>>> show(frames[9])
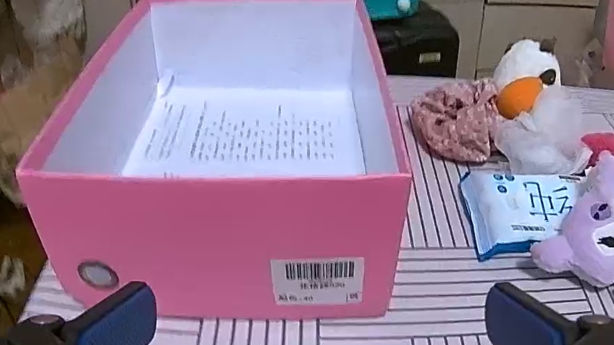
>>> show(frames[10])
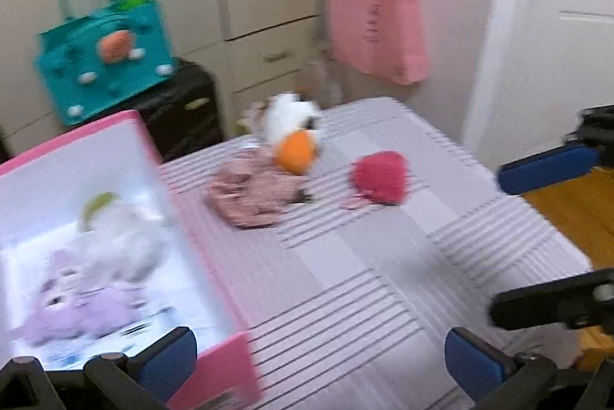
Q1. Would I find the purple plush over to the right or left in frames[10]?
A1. Left

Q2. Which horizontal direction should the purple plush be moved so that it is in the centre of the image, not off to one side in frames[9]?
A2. Left

